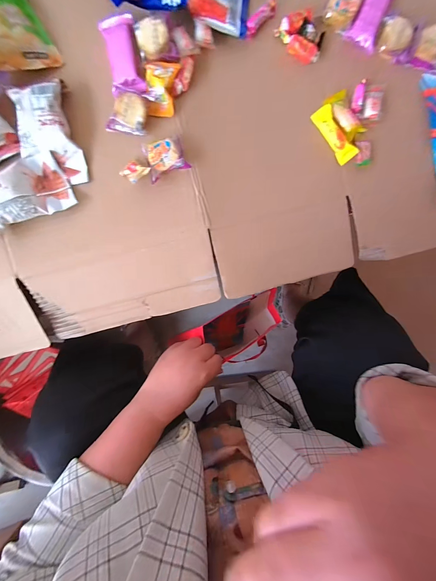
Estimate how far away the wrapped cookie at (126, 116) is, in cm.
31.7
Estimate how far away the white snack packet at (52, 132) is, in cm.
31.1
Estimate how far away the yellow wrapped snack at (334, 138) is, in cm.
34.9
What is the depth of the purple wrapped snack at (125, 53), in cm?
31.6
